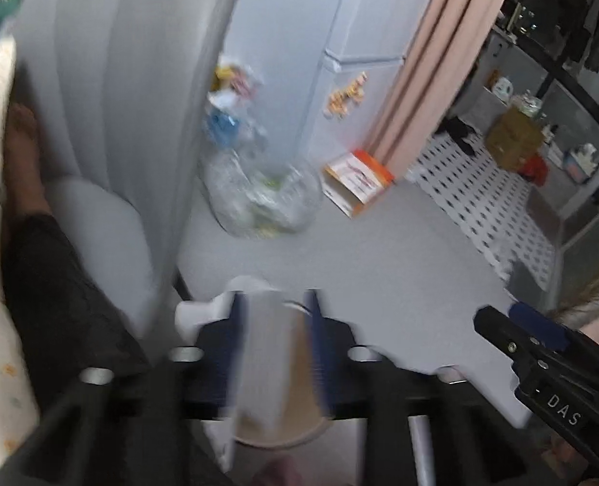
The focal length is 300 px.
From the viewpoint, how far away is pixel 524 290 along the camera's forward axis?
1.272 meters

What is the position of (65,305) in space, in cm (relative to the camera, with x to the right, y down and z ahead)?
(-26.4, 7.7, 25.7)

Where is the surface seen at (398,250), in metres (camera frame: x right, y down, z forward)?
(0.398, 0.032, 1.153)

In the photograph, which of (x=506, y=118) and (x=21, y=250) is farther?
(x=506, y=118)

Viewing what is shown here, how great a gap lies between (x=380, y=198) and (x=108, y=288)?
1.147 m

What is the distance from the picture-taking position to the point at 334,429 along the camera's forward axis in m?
0.738

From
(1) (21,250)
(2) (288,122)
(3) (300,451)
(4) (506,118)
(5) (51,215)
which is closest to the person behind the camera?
(1) (21,250)

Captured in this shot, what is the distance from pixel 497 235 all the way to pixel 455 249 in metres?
0.443

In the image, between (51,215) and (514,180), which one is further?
(514,180)

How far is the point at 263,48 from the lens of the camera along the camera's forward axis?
82.2cm

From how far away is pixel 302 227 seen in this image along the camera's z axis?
98.3 centimetres

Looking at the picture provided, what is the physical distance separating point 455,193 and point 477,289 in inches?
23.25

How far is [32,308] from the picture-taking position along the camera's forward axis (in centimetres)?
23.4

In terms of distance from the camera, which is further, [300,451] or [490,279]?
[490,279]

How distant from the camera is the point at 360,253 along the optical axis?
1.093 metres

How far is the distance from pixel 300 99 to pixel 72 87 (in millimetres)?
671

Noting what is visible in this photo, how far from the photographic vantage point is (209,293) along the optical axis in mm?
858

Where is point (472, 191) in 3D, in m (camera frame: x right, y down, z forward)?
(1.066, -0.293, 1.580)

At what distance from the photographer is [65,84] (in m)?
0.322

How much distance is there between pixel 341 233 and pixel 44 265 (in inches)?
38.34

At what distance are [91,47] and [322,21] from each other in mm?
590

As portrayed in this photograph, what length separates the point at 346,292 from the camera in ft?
3.249

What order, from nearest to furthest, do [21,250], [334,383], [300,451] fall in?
1. [334,383]
2. [21,250]
3. [300,451]
